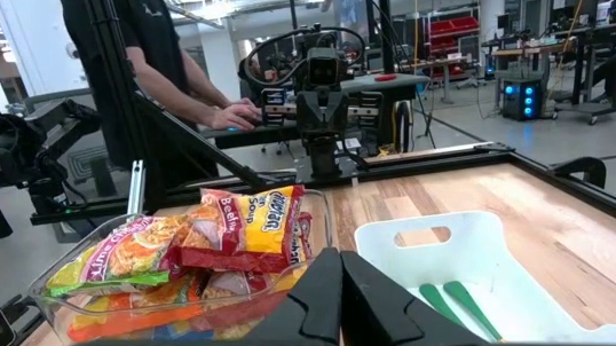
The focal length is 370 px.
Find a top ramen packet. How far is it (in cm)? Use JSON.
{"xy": [238, 236], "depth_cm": 31.6}
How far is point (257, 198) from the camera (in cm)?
35.0
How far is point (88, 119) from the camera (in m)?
0.84
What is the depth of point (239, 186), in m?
0.81
